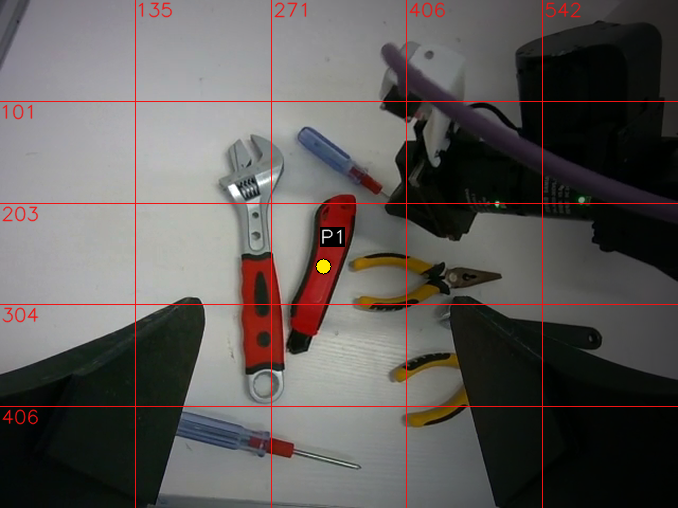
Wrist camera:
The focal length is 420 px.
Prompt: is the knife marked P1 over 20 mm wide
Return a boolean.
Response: True

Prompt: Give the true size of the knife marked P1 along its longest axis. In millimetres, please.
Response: 156 mm

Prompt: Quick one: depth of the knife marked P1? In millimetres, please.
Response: 383 mm

